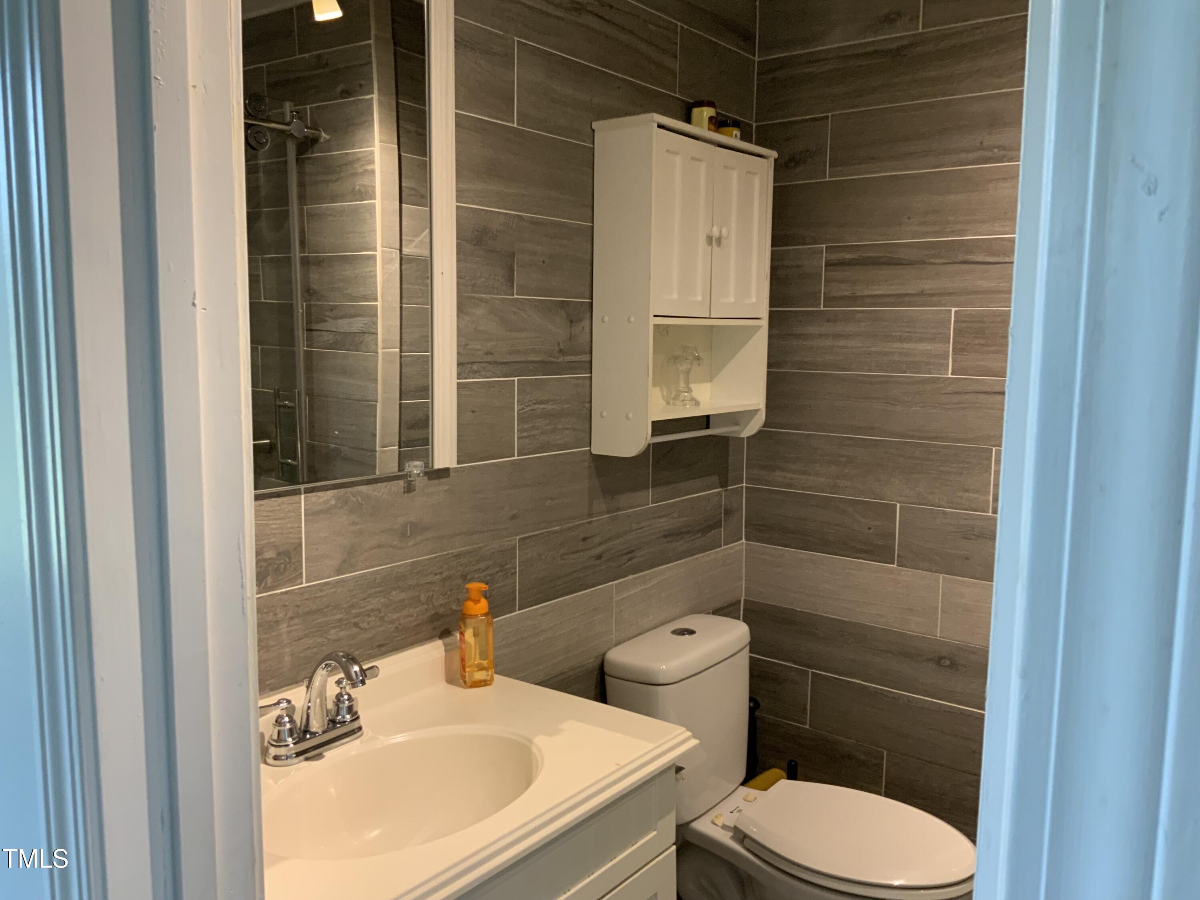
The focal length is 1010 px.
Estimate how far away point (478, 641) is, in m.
1.744
